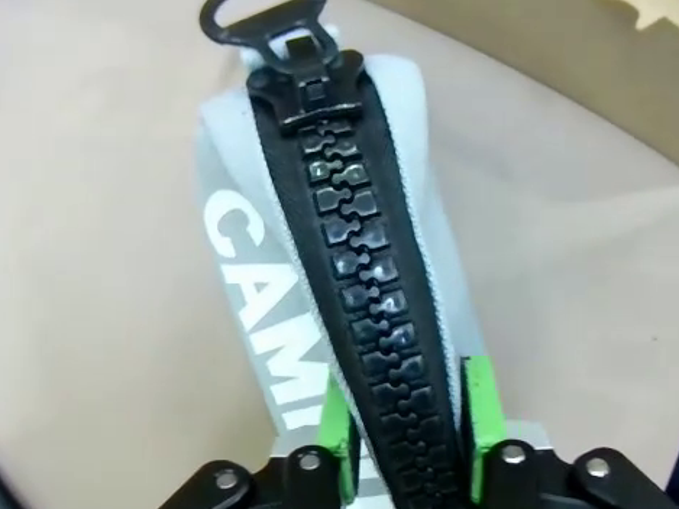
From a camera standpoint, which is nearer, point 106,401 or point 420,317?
point 420,317

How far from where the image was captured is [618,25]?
169 mm

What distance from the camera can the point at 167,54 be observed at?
211 millimetres

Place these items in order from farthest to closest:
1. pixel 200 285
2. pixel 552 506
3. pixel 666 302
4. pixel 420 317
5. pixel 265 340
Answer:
pixel 666 302 → pixel 200 285 → pixel 265 340 → pixel 420 317 → pixel 552 506

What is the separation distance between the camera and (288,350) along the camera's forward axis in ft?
0.581

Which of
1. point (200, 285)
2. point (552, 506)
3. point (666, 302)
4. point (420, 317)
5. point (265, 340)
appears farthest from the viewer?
point (666, 302)

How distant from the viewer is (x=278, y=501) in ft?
0.314

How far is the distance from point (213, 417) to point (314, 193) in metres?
0.125

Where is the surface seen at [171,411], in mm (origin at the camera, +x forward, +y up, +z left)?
(201, -63, 69)

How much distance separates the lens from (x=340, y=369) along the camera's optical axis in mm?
117

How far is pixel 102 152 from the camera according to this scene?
0.674 feet

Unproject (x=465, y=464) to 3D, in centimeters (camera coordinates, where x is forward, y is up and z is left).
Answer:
(11.6, -5.0, -2.9)

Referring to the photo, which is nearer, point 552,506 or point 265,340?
point 552,506

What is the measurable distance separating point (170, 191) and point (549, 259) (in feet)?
0.547

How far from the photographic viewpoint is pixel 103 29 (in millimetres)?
209

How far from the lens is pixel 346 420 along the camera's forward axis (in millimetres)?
118

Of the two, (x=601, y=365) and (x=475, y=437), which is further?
(x=601, y=365)

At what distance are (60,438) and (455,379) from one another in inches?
6.64

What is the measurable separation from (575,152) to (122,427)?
23.7 centimetres

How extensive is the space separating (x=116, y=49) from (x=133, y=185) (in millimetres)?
64

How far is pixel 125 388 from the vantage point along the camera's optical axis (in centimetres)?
19.9

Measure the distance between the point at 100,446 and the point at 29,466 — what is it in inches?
1.51

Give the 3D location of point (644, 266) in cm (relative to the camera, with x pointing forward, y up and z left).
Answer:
(23.3, -0.6, -15.1)
